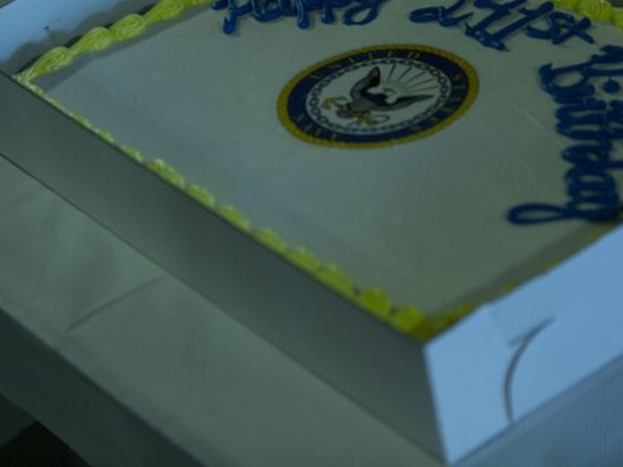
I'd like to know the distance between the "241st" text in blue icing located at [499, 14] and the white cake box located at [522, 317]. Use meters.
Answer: around 0.4 m
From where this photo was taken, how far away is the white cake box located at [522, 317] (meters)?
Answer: around 1.3 m
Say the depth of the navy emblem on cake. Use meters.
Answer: around 1.6 m
